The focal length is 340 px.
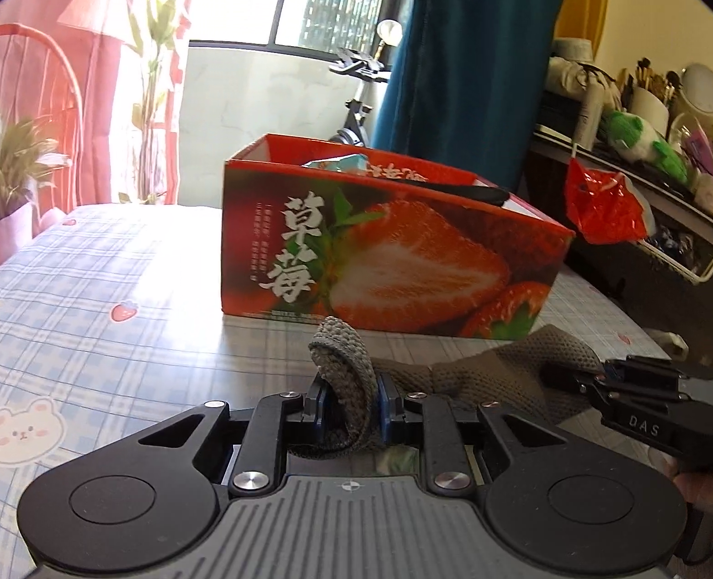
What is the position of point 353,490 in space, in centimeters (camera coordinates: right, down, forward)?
(0.0, 3.8, 5.7)

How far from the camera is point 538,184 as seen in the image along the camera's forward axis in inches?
29.01

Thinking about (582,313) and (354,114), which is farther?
(354,114)

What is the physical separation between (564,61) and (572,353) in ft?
2.483

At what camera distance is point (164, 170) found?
2.643 feet

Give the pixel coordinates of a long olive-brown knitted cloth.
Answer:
(490, 370)

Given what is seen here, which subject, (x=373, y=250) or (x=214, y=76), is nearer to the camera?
(x=373, y=250)

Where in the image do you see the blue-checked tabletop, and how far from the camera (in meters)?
(106, 274), 0.285 meters

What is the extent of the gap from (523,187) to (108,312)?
901mm

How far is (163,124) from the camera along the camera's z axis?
0.731 metres

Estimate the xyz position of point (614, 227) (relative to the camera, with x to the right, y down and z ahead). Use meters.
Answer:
(0.413, -0.103, 0.427)

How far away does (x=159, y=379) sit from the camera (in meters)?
0.199

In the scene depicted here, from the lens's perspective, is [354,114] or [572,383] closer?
[572,383]

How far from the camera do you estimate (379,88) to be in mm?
1602

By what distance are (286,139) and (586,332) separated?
1.555 ft

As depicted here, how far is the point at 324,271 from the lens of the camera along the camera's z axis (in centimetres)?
26.3

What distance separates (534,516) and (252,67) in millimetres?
2151

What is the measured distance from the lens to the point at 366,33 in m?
1.924

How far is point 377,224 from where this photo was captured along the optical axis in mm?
248
